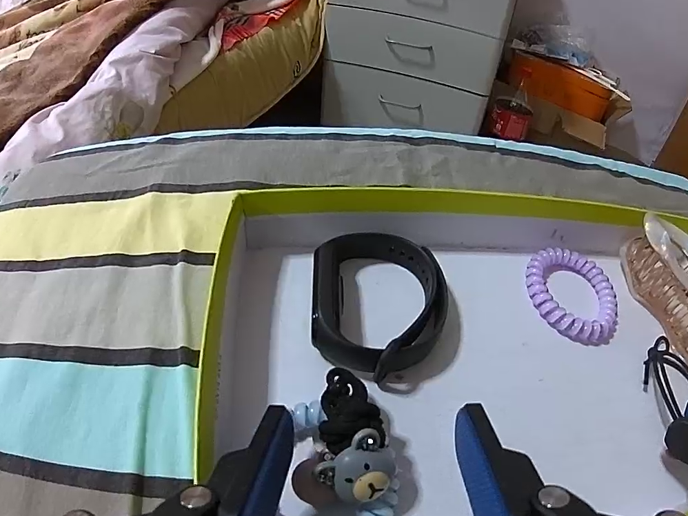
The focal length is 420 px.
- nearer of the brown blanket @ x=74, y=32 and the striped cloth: the striped cloth
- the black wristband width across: 5.1 centimeters
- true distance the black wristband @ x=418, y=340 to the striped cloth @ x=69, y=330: 15.1 centimeters
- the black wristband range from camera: 15.3 centimeters
